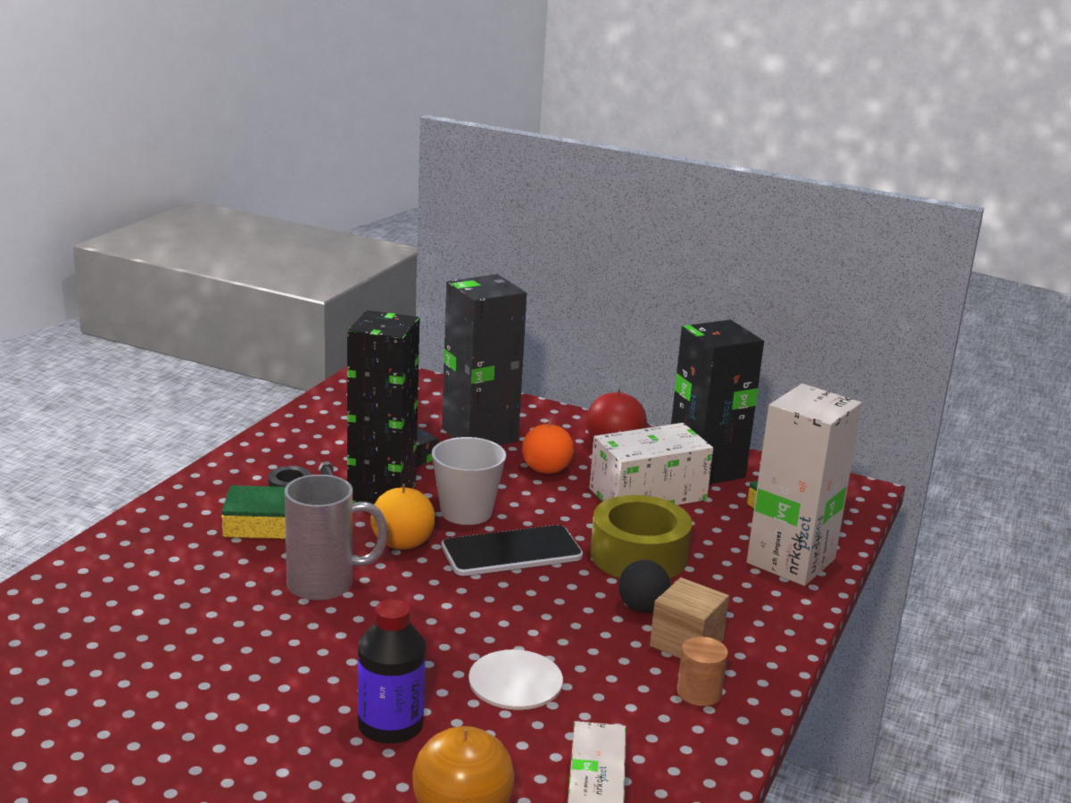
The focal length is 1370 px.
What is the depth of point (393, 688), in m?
1.189
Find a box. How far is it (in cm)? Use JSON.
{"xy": [719, 392], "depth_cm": 164.6}
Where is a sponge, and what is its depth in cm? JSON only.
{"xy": [254, 512], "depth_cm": 150.5}
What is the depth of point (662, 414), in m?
2.035
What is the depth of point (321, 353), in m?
3.264
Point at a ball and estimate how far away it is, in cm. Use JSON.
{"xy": [643, 584], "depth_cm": 139.8}
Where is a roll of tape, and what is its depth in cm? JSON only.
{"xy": [643, 521], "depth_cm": 155.8}
